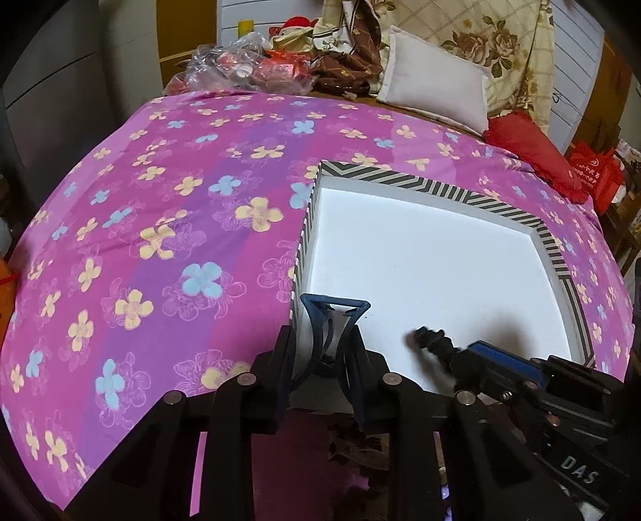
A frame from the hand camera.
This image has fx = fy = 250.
The spot at pixel (371, 77) is farther from the camera than the spot at pixel (280, 447) by 459 millimeters.
Relative to the camera, the spot at pixel (242, 311) sits at a depth of 179 millimeters.
The distance from the spot at pixel (320, 68) to the spot at pixel (464, 316) is 776 millimeters.
The spot at pixel (145, 174) and the spot at pixel (371, 77) are 690 millimeters apart.
